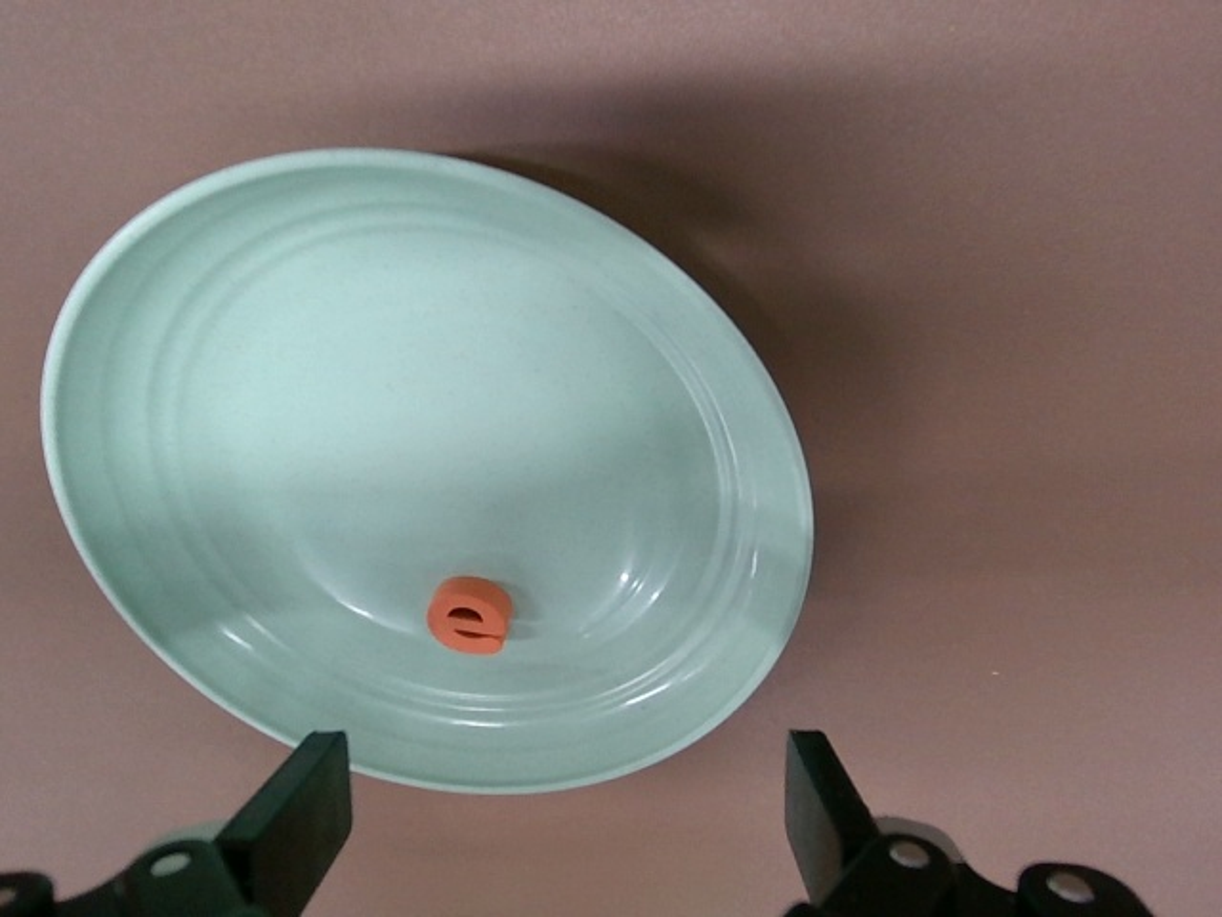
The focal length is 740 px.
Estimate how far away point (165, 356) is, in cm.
18.8
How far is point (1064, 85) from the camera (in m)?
0.152
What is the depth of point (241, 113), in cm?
16.7
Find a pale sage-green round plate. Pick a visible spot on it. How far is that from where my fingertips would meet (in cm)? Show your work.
Where the fingertips would meet: at (570, 746), depth ≈ 16.4 cm
Pale sage-green round plate: at (172, 344), depth ≈ 18.7 cm
Ahead = object depth − fingertip depth = 18.7 − 16.4 = 2.3 cm
Right of the fingertips ≈ -10.3 cm
Down from the fingertips ≈ -9.3 cm
Total distance = √(ahead² + right² + down²) = √(2.3² + (-10.3)² + (-9.3)²) = 14.1 cm
